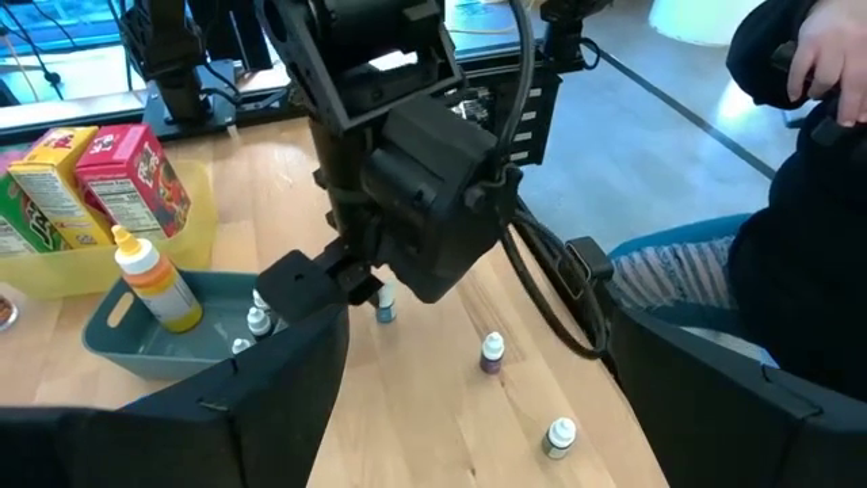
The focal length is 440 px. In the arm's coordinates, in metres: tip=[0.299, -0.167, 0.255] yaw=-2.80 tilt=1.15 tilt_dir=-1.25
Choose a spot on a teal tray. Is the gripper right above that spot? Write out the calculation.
Teal tray: at (117, 332)
Spot straight below the gripper: below the picture
Offset right in the picture ≈ -0.279 m
Offset up in the picture ≈ 0.151 m
Picture right, in the arm's axes = (cos(yaw), sin(yaw)) = (cos(-2.80), sin(-2.80)) = (-0.942, -0.335)
Picture up, in the arm's axes = (-sin(yaw), cos(yaw)) = (0.335, -0.942)
Move = offset right × picture right + offset up × picture up = -0.279 × (-0.942, -0.335) + 0.151 × (0.335, -0.942) = (0.313, -0.049) m
New position = tip + move = (0.299, -0.167) + (0.313, -0.049) = (0.612, -0.216) m
Length of the move = √(0.313² + (-0.049)²) = 0.317 m
Lined up (within 0.02 m)? 0.317 ≥ 0.02, so no
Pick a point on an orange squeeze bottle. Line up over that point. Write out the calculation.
Orange squeeze bottle: at (151, 282)
Spot straight below the gripper: below the picture
Offset right in the picture ≈ -0.242 m
Offset up in the picture ≈ 0.173 m
Picture right, in the arm's axes = (cos(yaw), sin(yaw)) = (cos(-2.80), sin(-2.80)) = (-0.942, -0.335)
Picture up, in the arm's axes = (-sin(yaw), cos(yaw)) = (0.335, -0.942)
Move = offset right × picture right + offset up × picture up = -0.242 × (-0.942, -0.335) + 0.173 × (0.335, -0.942) = (0.286, -0.082) m
New position = tip + move = (0.299, -0.167) + (0.286, -0.082) = (0.585, -0.249) m
Length of the move = √(0.286² + (-0.082)²) = 0.298 m
Lined up to begin with (within 0.02 m)? 0.298 ≥ 0.02, so no
